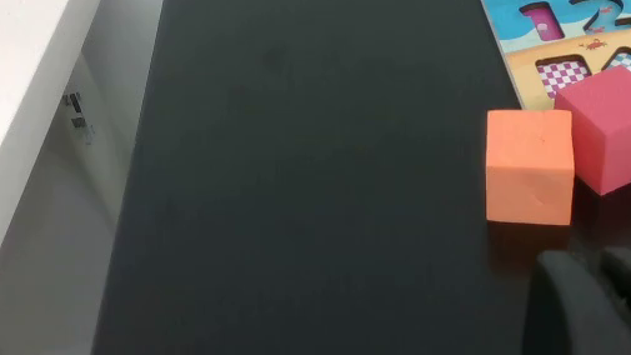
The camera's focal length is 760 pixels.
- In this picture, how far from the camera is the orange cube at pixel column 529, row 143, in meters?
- 0.31 meters.
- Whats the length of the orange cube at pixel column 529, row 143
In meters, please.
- 0.05 meters.
